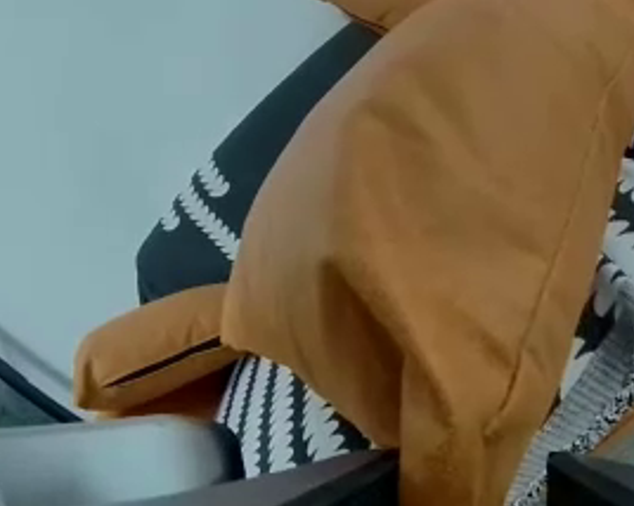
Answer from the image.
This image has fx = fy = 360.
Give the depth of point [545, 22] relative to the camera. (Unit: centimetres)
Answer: Roughly 12.0 cm from the viewpoint.
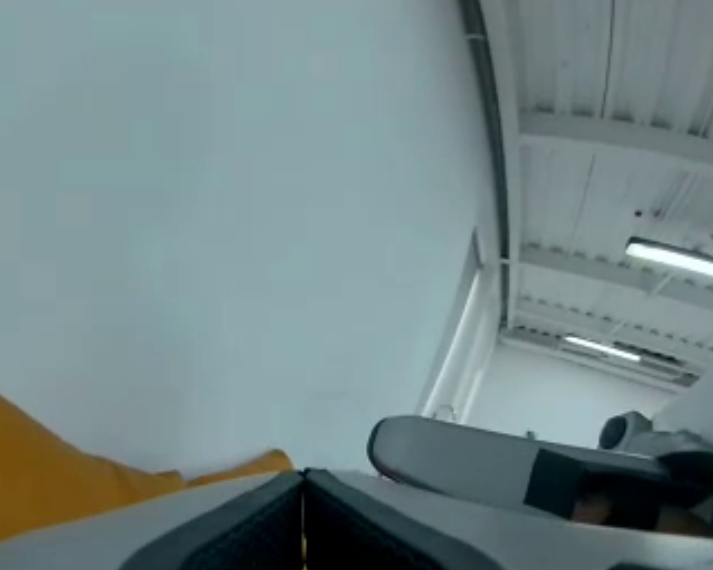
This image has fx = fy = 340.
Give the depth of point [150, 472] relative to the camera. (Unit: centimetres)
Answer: Roughly 45.2 cm from the viewpoint.
